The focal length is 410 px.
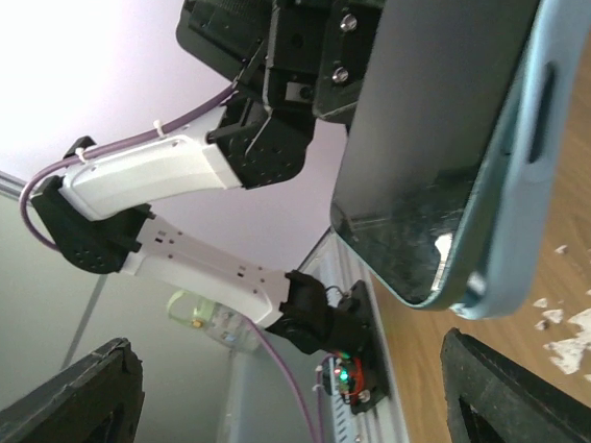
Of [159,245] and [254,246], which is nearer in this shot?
[159,245]

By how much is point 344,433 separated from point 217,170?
400 millimetres

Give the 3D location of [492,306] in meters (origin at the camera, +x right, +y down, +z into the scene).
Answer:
(0.047, 0.020, 0.098)

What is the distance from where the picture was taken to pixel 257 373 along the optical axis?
888 mm

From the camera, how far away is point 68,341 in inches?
43.11

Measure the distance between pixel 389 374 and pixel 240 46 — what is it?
42.0 cm

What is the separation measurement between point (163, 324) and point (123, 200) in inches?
29.86

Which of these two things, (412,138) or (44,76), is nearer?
(412,138)

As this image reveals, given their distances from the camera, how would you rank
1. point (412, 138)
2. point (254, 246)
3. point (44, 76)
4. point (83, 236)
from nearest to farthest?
1. point (412, 138)
2. point (83, 236)
3. point (44, 76)
4. point (254, 246)

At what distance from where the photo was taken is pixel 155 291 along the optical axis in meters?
1.000

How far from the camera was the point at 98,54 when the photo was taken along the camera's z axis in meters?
0.647

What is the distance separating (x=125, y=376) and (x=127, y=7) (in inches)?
26.46

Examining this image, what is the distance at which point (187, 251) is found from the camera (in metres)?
0.476

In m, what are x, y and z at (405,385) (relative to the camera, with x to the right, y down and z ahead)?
(0.128, 0.190, 0.474)

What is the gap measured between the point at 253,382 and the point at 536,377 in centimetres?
89.4

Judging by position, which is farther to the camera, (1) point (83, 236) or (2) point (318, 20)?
(1) point (83, 236)

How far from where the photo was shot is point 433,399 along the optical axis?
0.430 metres

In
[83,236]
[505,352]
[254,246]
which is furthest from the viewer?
[254,246]

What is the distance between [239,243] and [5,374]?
2.808ft

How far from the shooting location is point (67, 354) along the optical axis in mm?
1123

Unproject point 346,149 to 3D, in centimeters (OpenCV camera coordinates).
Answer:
(1.9, -2.6, 15.0)

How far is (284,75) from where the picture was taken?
0.195 m

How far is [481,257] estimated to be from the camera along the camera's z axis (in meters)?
0.094
